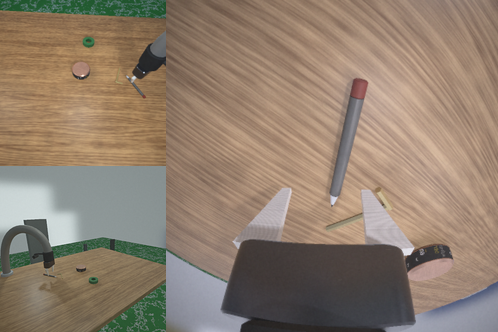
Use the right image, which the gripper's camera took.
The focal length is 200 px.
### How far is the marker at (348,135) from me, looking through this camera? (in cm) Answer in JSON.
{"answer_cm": 15.5}

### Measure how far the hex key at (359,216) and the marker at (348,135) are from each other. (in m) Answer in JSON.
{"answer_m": 0.109}

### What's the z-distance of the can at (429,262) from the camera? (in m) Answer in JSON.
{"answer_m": 0.249}

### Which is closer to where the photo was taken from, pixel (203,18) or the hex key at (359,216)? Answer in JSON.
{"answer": "pixel (203,18)"}

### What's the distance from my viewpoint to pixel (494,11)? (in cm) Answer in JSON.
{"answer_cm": 8.5}

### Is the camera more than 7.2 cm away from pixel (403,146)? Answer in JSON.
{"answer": true}

